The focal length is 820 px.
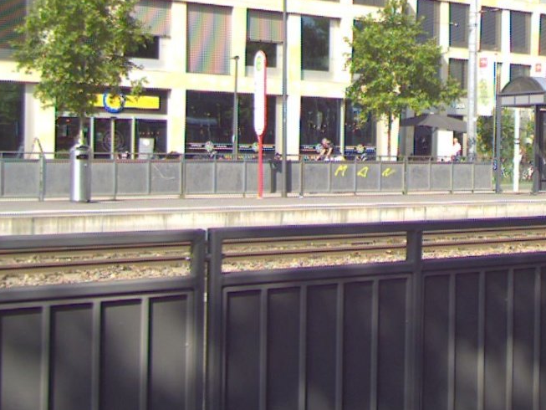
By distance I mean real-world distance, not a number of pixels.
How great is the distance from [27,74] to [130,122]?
4.53m

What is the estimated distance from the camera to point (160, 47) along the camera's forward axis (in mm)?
36311

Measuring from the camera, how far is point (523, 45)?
5802 cm

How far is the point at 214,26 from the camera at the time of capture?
37205 millimetres

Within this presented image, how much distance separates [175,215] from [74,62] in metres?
16.5

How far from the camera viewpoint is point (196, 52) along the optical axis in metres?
36.9

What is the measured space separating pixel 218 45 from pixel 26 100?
8.48 meters

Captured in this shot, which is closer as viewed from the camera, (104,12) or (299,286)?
(299,286)

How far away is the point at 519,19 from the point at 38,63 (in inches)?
1574

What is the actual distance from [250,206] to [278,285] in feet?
25.2

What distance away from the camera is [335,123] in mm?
40186

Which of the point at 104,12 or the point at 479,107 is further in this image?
the point at 479,107

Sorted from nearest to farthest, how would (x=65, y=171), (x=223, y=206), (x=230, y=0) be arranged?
(x=223, y=206)
(x=65, y=171)
(x=230, y=0)

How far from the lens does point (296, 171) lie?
1924 centimetres

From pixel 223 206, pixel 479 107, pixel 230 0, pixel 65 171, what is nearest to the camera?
pixel 223 206

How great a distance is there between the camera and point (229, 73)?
122 ft

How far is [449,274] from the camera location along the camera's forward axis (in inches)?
269

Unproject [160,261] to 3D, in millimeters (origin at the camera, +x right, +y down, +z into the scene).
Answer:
(-1415, 689, 10990)

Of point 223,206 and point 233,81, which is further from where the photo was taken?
point 233,81

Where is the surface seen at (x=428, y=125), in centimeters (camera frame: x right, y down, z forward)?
(922, -453, 4765)

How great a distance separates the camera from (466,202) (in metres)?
16.0

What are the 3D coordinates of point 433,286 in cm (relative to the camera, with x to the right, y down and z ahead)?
(127, 62, 644)

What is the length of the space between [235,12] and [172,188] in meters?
20.9
